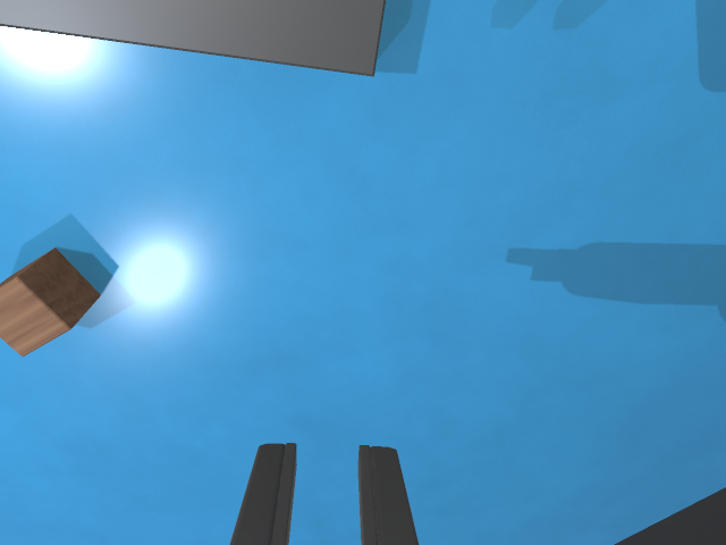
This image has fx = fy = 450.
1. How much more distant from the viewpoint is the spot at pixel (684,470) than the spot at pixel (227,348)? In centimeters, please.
7.4 cm.
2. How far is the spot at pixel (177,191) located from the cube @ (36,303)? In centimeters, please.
8.0 cm.
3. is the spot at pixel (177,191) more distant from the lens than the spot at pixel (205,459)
No.
